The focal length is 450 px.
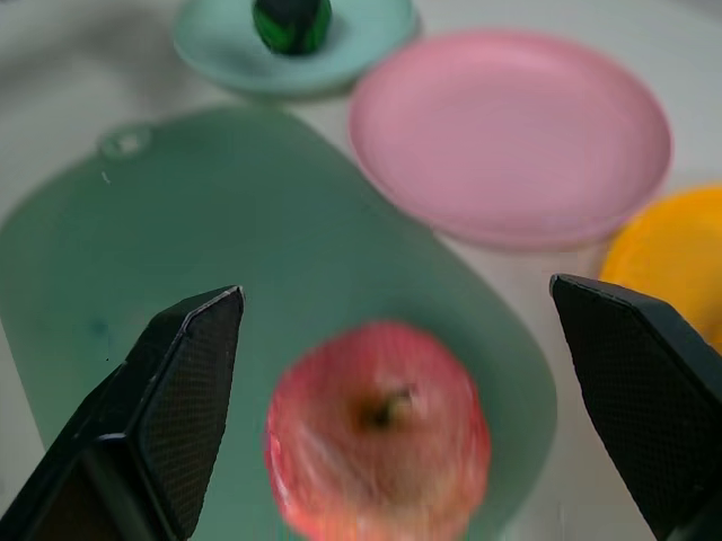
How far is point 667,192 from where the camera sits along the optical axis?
0.858 feet

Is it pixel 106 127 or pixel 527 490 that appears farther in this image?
pixel 106 127

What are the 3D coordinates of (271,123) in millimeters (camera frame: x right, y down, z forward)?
(-59, -103, 313)

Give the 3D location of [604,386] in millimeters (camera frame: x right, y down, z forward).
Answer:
(46, 21, 81)

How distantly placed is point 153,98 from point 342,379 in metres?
0.292

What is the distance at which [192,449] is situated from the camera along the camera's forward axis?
7.0 centimetres

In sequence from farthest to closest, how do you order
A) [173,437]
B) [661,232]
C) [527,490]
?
[661,232], [527,490], [173,437]

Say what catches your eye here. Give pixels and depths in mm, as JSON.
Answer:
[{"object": "apple", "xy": [378, 434], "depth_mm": 136}]

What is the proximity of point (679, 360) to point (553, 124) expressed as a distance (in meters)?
0.274

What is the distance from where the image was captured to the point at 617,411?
0.077m

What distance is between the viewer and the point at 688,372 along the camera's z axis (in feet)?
0.202

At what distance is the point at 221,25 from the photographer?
377mm

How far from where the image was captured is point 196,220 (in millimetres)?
267

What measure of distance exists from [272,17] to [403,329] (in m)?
0.272

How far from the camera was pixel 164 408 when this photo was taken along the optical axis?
62 millimetres

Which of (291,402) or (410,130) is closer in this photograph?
(291,402)

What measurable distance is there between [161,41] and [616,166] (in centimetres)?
36.6

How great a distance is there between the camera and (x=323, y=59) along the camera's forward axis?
1.144ft
